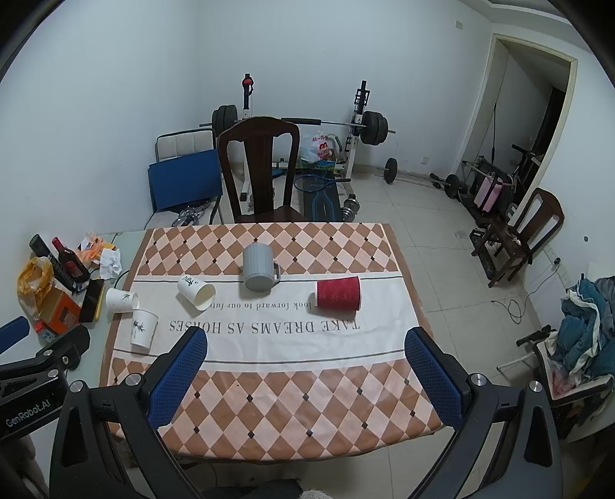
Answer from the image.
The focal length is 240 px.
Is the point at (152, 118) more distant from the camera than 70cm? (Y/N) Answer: Y
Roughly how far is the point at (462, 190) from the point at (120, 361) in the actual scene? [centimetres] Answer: 342.2cm
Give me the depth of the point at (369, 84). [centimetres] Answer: 177.6cm
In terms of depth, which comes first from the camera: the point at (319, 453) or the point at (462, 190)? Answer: the point at (319, 453)
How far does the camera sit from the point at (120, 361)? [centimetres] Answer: 42.8cm
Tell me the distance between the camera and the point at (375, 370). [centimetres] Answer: 50.0cm
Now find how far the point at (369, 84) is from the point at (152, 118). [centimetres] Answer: 192.3cm
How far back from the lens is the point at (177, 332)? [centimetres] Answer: 51.6cm
